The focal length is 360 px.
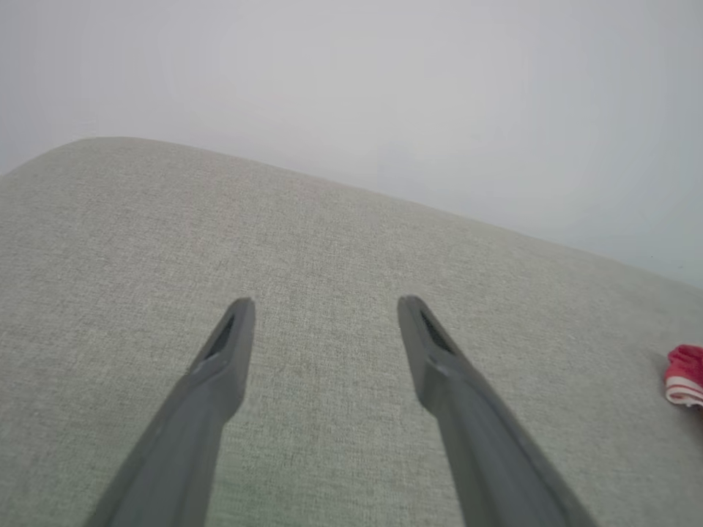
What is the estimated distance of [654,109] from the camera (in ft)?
1.479

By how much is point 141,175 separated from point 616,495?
36.4cm

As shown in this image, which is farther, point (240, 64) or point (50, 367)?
point (240, 64)

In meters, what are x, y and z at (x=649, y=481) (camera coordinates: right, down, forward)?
(0.149, 0.109, 0.182)

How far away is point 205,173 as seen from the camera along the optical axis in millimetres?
304

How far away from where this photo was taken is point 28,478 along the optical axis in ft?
0.395

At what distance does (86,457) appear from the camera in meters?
0.131

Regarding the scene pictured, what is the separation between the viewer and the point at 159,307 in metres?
0.190

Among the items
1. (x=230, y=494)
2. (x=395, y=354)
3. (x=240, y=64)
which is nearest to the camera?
(x=230, y=494)

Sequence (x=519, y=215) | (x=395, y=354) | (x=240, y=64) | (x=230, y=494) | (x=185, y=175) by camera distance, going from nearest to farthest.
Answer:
(x=230, y=494) < (x=395, y=354) < (x=185, y=175) < (x=240, y=64) < (x=519, y=215)

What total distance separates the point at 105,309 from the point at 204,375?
143 millimetres

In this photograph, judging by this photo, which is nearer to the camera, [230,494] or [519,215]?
[230,494]

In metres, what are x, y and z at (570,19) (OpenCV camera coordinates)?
(0.239, -0.267, 0.385)

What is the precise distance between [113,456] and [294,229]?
0.586ft

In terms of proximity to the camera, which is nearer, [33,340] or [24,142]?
[33,340]

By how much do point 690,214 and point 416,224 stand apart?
52.9cm

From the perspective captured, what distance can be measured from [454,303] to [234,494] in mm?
167

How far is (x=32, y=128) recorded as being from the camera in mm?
441

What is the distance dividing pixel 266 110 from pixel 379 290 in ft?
1.029

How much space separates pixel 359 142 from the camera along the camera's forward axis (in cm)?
46.4

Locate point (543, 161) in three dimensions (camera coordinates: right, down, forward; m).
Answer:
(0.258, -0.138, 0.489)

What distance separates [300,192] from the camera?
0.317m

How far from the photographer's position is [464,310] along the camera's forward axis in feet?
0.781
